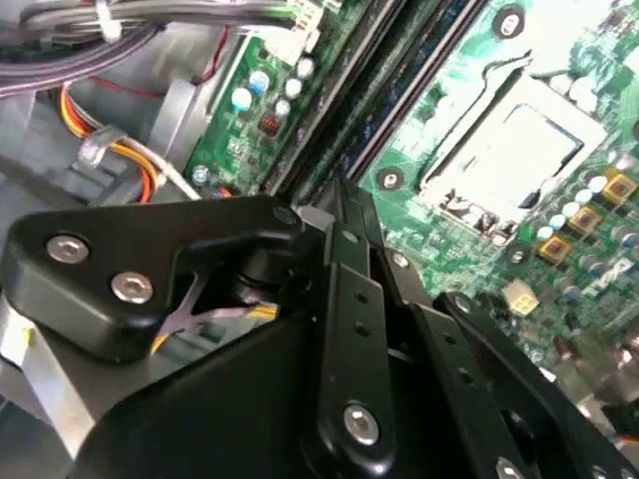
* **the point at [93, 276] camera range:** 3 inches.
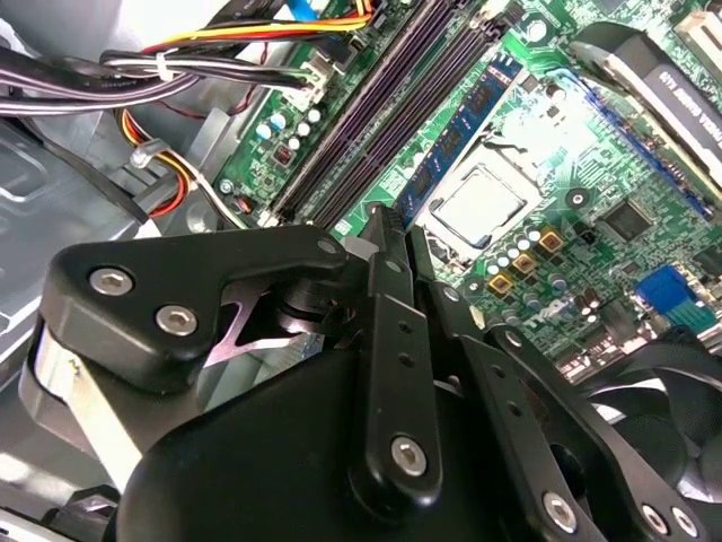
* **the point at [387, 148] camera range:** 9 inches.
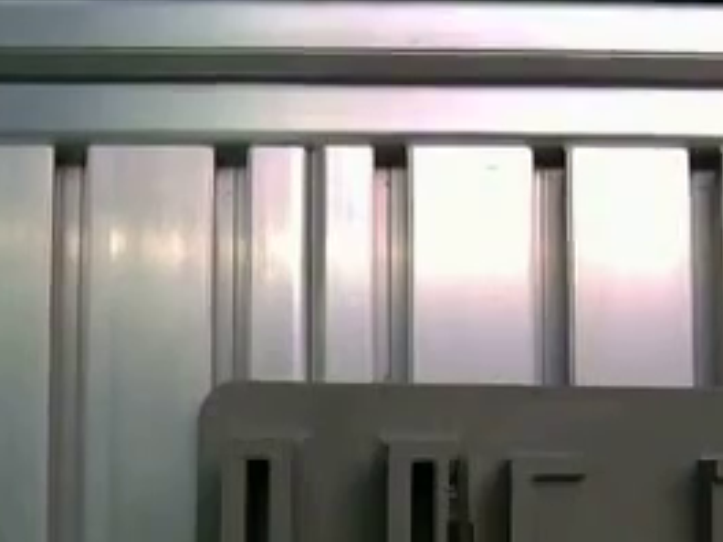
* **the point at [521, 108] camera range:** 11 inches.
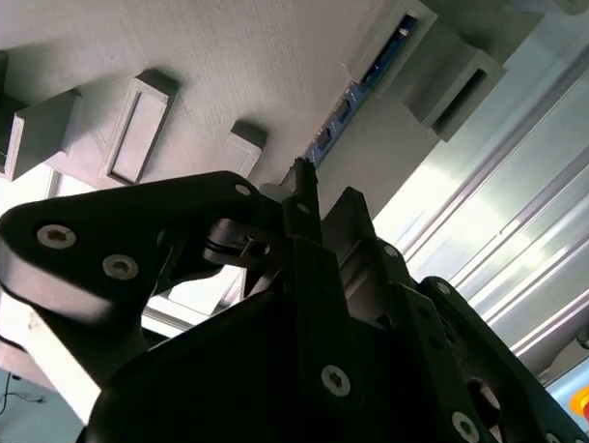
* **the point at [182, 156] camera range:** 8 inches.
